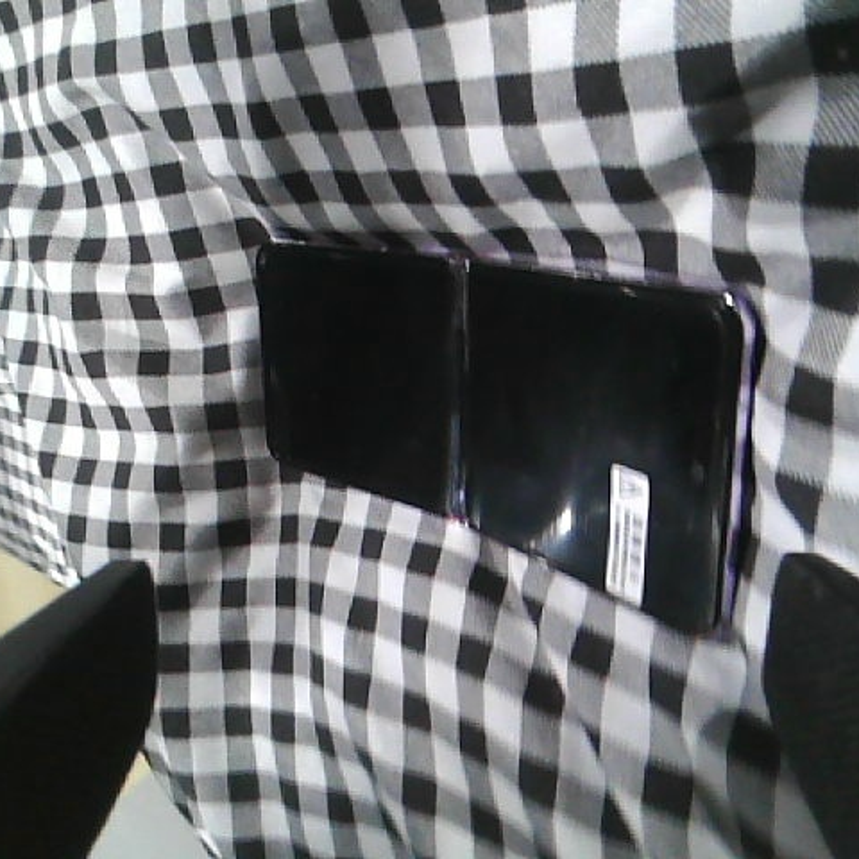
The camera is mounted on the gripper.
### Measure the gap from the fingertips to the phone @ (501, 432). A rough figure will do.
Approximately 0.12 metres.

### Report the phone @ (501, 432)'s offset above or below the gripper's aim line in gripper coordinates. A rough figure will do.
Down: 0.02 metres.

